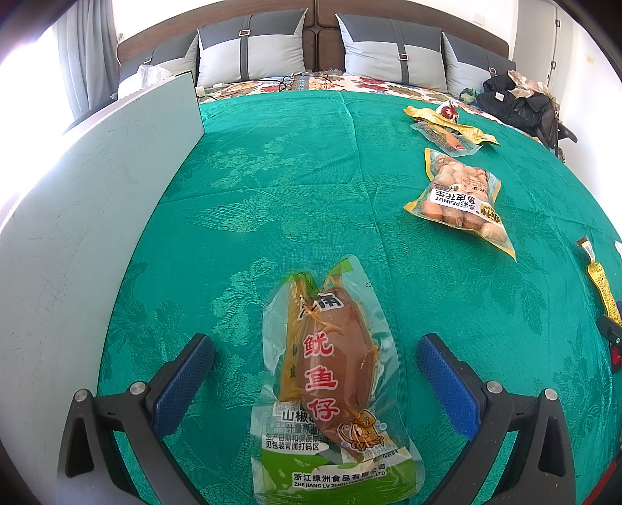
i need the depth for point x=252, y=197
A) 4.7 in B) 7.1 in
B
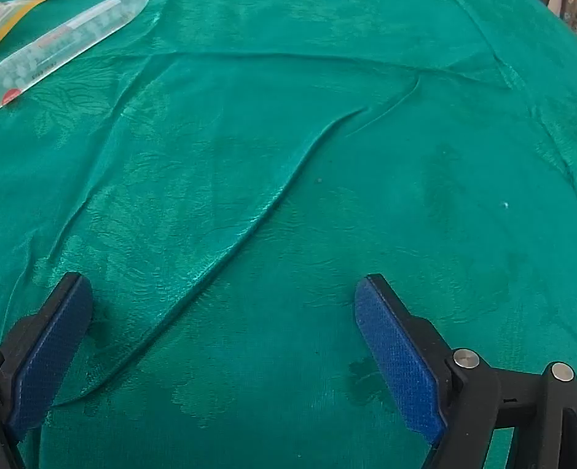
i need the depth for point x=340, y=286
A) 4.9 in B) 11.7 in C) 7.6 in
A
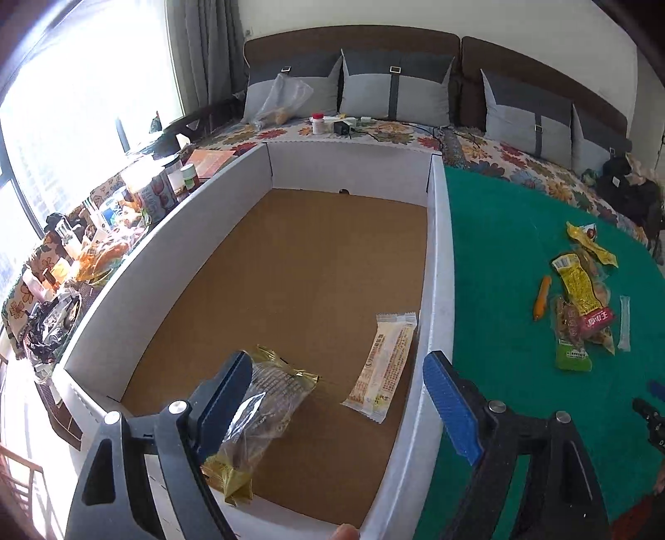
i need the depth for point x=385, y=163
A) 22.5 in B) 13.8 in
B
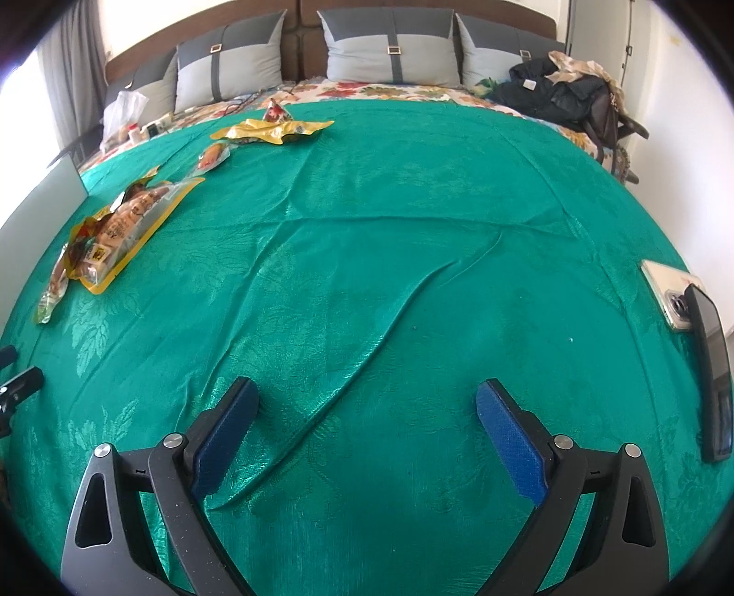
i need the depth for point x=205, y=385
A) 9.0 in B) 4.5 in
B
